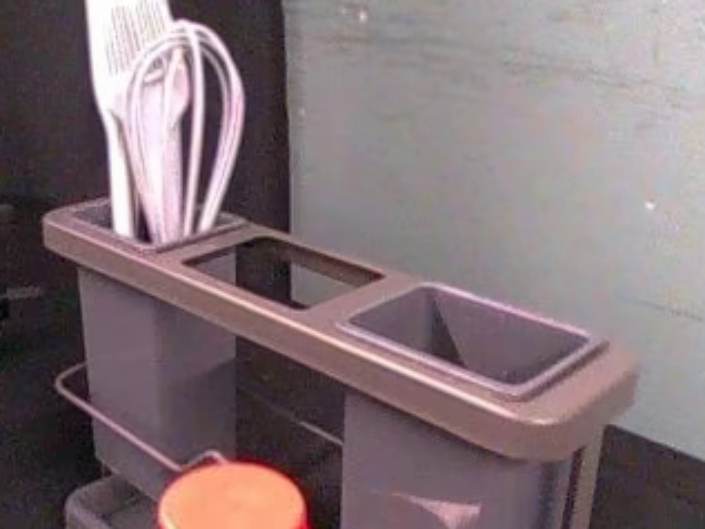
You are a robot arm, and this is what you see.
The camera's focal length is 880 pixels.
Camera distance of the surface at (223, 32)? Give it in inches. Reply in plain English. The depth of the surface at (223, 32) is 37.9 in.
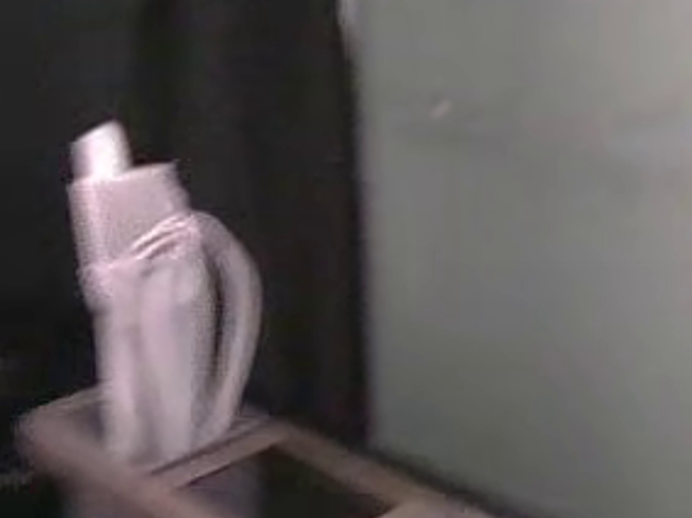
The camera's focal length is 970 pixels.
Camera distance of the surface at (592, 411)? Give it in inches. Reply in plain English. The depth of the surface at (592, 411) is 34.7 in.
